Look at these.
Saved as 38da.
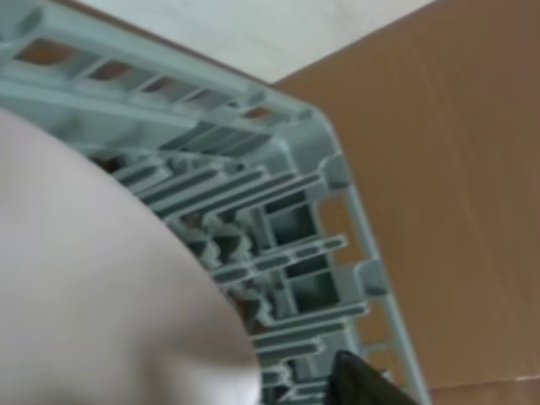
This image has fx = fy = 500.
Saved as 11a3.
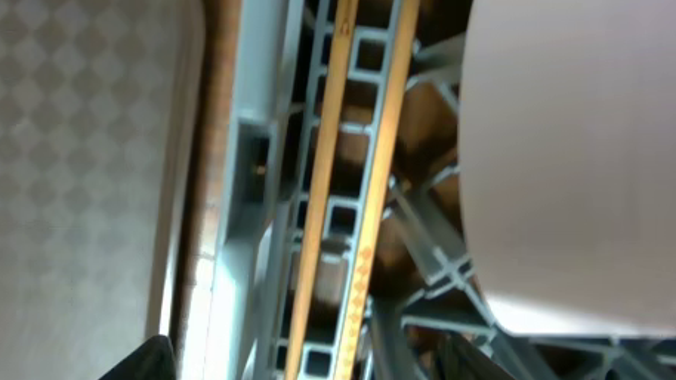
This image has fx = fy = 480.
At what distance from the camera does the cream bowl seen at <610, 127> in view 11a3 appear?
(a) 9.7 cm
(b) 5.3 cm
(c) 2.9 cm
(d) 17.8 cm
(a)

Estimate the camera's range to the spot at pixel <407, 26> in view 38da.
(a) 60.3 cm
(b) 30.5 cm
(a)

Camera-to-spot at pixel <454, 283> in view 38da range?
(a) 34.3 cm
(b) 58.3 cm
(b)

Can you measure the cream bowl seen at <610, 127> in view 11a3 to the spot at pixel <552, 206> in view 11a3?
1.8 cm.

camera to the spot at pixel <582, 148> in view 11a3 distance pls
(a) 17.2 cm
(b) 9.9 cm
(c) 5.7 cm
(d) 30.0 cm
(b)

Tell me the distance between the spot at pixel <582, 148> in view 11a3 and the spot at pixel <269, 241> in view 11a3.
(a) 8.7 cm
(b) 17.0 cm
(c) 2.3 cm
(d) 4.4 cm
(a)

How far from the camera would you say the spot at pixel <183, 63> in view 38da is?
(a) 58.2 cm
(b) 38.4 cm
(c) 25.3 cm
(c)

